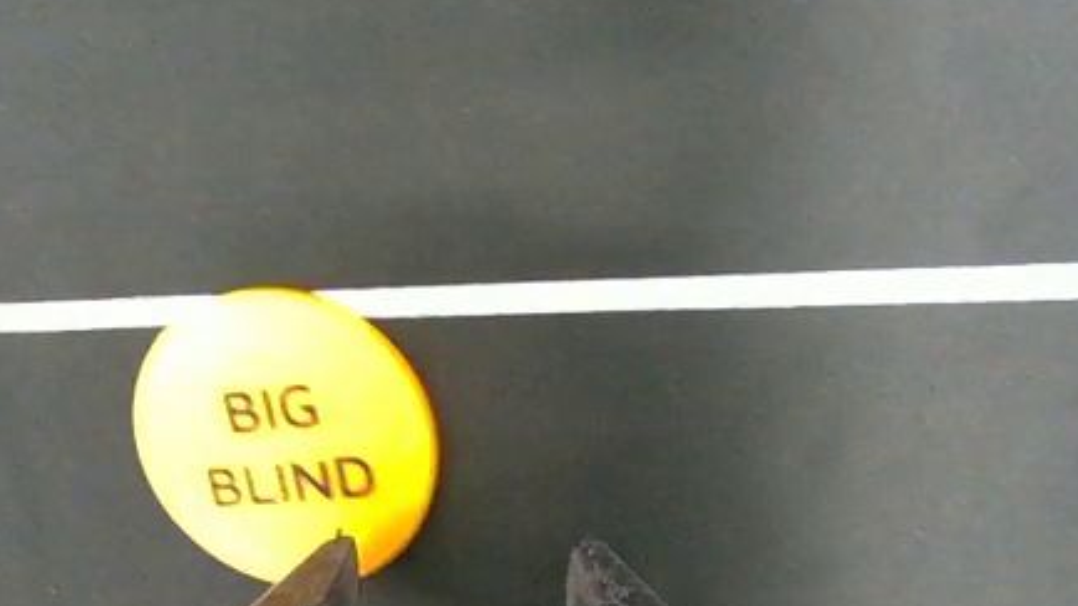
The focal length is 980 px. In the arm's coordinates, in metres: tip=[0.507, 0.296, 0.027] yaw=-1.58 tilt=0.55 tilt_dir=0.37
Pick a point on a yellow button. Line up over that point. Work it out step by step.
Yellow button: at (284, 425)
Where the gripper would land: (468, 549)
Error right in the image ≈ -0.027 m
Error up in the image ≈ 0.021 m
Image right, in the arm's axes = (cos(yaw), sin(yaw)) = (cos(-1.58), sin(-1.58)) = (-0.009, -1.000)
Image up, in the arm's axes = (-sin(yaw), cos(yaw)) = (1.000, -0.009)
Move = error right × image right + error up × image up = -0.027 × (-0.009, -1.000) + 0.021 × (1.000, -0.009) = (0.021, 0.027) m
Target = tip + move = (0.507, 0.296) + (0.021, 0.027) = (0.528, 0.323) m
Length of the move = √(0.021² + 0.027²) = 0.034 m
Lined up already (within 0.02 m)? 0.034 ≥ 0.02, so no
